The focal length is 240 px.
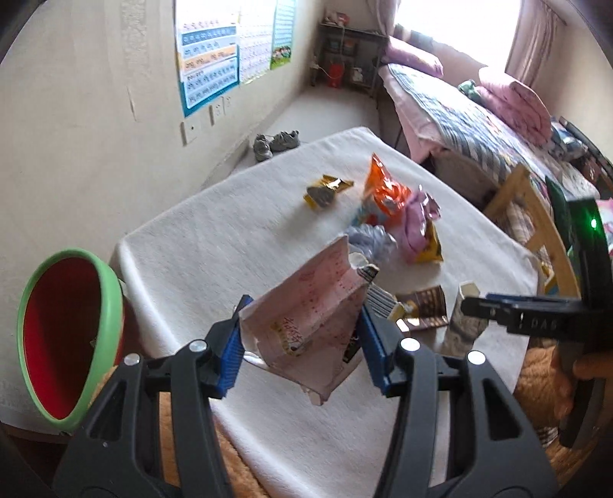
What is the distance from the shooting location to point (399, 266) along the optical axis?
0.289 meters

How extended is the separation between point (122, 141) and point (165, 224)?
351 mm

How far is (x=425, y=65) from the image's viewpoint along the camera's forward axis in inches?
60.95

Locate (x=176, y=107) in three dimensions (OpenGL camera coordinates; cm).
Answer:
(-39.1, 40.3, -55.3)

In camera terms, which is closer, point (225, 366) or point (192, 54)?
point (225, 366)

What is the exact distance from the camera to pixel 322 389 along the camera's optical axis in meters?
0.100

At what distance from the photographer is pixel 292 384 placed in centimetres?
19.3

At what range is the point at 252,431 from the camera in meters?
0.159

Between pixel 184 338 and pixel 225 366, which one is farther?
pixel 184 338

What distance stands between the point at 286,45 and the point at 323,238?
1549 millimetres

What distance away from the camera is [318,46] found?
5.970 ft

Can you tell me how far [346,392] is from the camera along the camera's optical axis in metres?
0.192

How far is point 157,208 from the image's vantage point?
63.1 cm

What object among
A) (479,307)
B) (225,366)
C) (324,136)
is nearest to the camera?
(225,366)

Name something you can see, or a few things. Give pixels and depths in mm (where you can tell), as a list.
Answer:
- bench (213, 245): 278 mm
- crumpled pink wrapper (306, 318): 101 mm
- red bin (65, 338)

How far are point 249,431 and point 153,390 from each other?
0.157 m

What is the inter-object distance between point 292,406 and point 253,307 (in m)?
0.149

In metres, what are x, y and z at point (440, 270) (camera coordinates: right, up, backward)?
(0.189, -0.041, -0.291)
